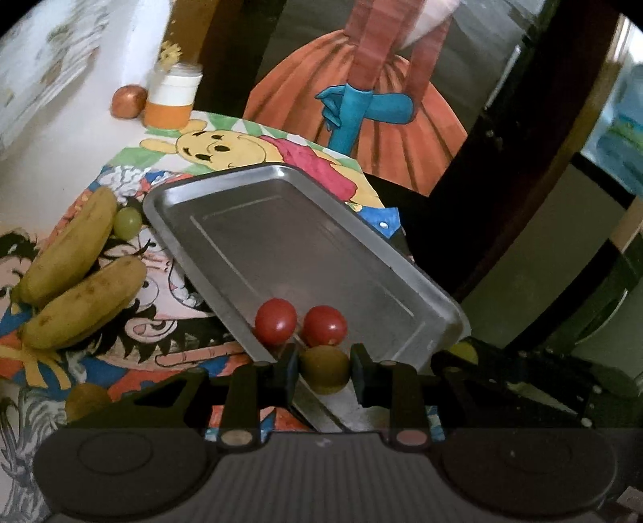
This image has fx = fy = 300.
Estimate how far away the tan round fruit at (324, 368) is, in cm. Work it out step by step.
True span ~ 2.2 cm
Edges: (324, 345), (324, 394)
Span in the image = 394 - 345 = 49 px
Distance from the camera = focal length * true span / span in the image = 300 * 2.2 / 49 = 13.5 cm
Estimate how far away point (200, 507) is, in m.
0.037
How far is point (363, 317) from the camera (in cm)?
24.0
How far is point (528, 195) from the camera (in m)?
0.618
